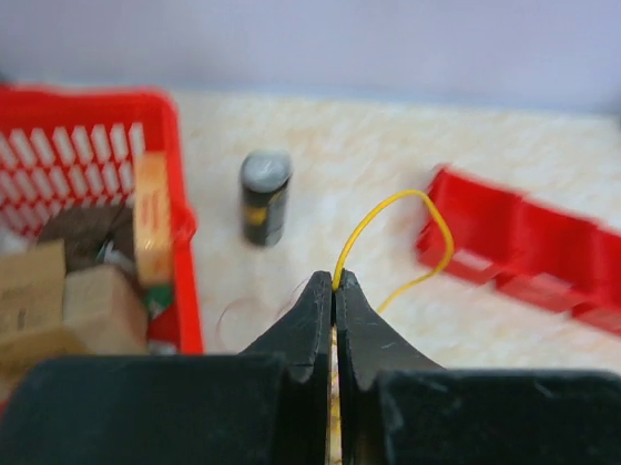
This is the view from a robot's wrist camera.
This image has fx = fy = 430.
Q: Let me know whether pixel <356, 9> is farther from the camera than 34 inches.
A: nope
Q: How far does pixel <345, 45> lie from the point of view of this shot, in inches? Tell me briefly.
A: In this image, the depth of pixel <345, 45> is roughly 26.9 inches.
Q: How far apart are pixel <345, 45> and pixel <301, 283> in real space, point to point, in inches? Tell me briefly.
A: The straight-line distance between pixel <345, 45> and pixel <301, 283> is 15.2 inches.
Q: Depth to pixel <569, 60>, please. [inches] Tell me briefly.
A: Looking through the camera, pixel <569, 60> is about 29.1 inches away.
